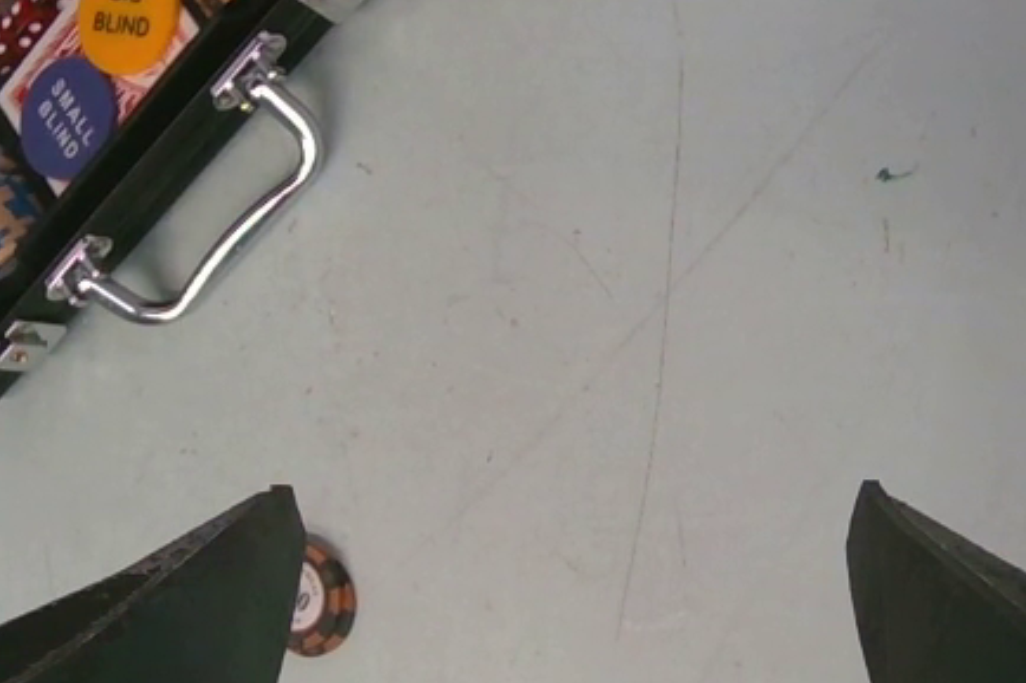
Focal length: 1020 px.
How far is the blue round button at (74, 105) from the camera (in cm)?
41.2
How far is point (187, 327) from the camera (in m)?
0.40
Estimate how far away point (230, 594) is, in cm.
11.7
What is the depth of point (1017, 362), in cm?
29.1
